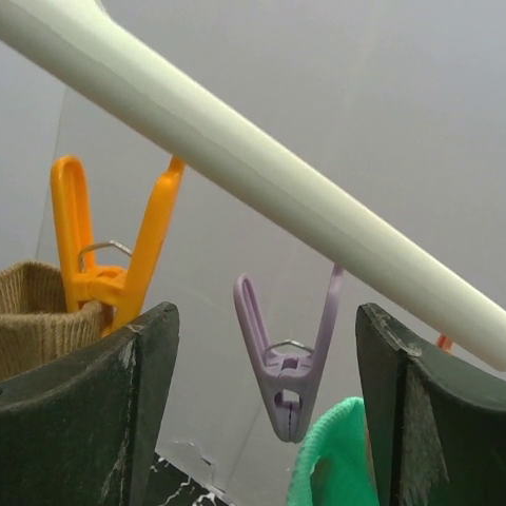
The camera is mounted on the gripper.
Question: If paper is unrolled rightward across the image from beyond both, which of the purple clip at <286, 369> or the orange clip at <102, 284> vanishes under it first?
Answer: the orange clip

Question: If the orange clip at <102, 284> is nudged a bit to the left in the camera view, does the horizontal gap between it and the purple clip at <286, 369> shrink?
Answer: no

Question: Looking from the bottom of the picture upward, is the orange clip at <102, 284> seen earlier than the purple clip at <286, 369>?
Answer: no

